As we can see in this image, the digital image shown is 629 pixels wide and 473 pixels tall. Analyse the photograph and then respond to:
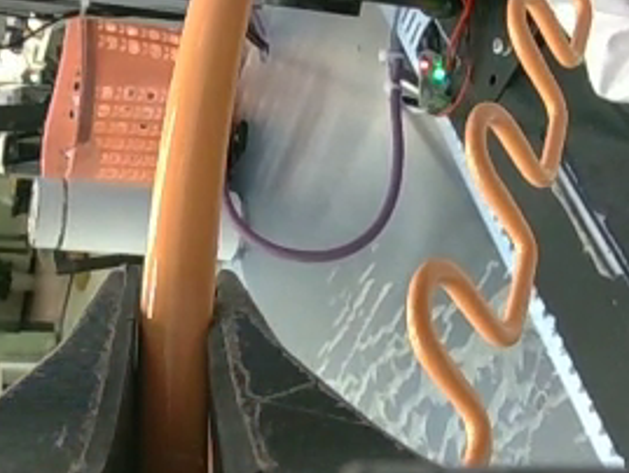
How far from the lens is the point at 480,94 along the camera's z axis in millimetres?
529

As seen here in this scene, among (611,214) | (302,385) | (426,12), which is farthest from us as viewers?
(426,12)

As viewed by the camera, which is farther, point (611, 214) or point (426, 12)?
point (426, 12)

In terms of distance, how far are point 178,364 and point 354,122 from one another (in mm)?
594

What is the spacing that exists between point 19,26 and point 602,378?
0.64 m

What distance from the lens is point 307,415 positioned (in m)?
0.09

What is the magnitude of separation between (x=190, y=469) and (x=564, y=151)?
0.39 meters

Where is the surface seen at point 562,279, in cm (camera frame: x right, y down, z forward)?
(11.8, 2.0, 46.3)

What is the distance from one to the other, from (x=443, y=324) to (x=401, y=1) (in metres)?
0.19

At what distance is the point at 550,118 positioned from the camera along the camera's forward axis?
44.8cm

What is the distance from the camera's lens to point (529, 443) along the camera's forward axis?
0.48 m

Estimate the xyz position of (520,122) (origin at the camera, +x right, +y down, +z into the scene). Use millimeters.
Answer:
(107, -60, 498)

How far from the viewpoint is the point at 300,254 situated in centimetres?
74.7

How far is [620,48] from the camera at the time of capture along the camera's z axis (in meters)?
0.38

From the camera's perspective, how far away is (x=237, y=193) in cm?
93.6

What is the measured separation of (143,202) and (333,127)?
0.23 metres

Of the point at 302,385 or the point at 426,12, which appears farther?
the point at 426,12

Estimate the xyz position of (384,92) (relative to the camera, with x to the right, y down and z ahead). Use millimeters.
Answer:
(48, -101, 650)

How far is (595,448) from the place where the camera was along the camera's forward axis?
43.7 centimetres

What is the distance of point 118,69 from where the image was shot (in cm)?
89.4

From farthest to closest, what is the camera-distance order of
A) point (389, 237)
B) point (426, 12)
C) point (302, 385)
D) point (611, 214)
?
1. point (389, 237)
2. point (426, 12)
3. point (611, 214)
4. point (302, 385)

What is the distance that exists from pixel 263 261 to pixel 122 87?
0.23m
